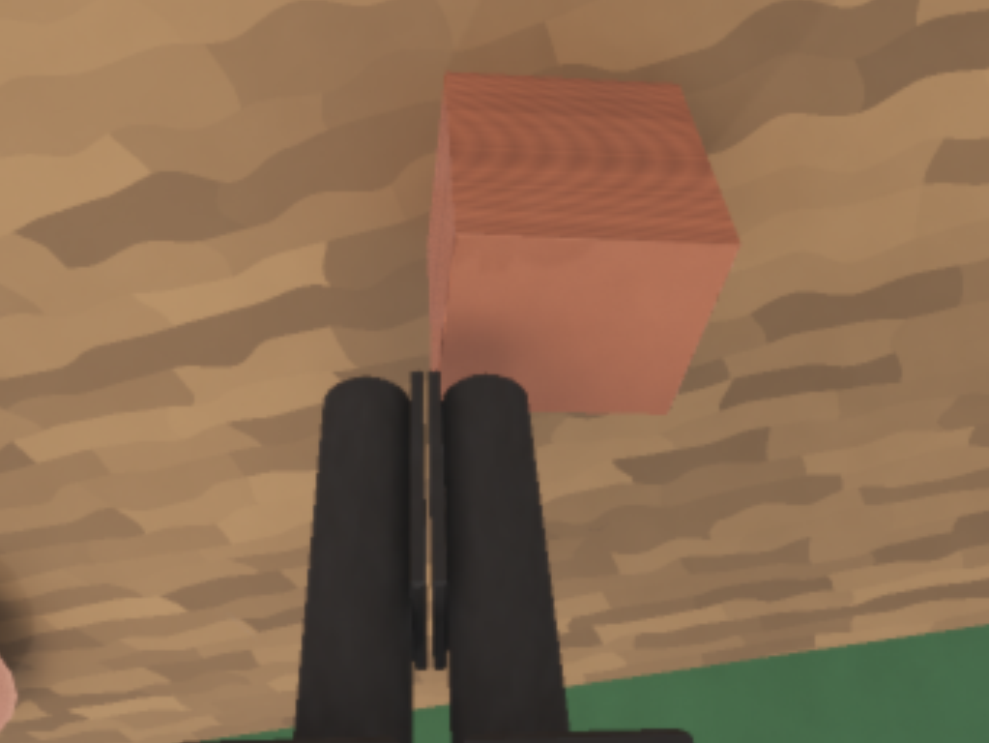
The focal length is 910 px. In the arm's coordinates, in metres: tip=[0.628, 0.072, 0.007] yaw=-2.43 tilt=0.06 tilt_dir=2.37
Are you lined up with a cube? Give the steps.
Cube: pixel (572, 239)
Spot straight below the gripper: (419, 162)
Offset right in the picture: about 0.023 m
Offset up in the picture: about 0.021 m (measured in the arm's xy plane; from this camera angle, the point appears below the landing spot)
Picture right, in the arm's axes = (cos(yaw), sin(yaw)) = (cos(-2.43), sin(-2.43)) = (-0.757, -0.653)
Picture up, in the arm's axes = (-sin(yaw), cos(yaw)) = (0.653, -0.757)
Move = offset right * picture right + offset up * picture up = 0.023 * (-0.757, -0.653) + 0.021 * (0.653, -0.757) = (-0.004, -0.031) m
New position = tip + move = (0.628, 0.072) + (-0.004, -0.031) = (0.624, 0.041) m
Length of the move = sqrt((-0.004)^2 + (-0.031)^2) = 0.031 m
Lined up (within 0.02 m)? 0.031 >= 0.02, so no
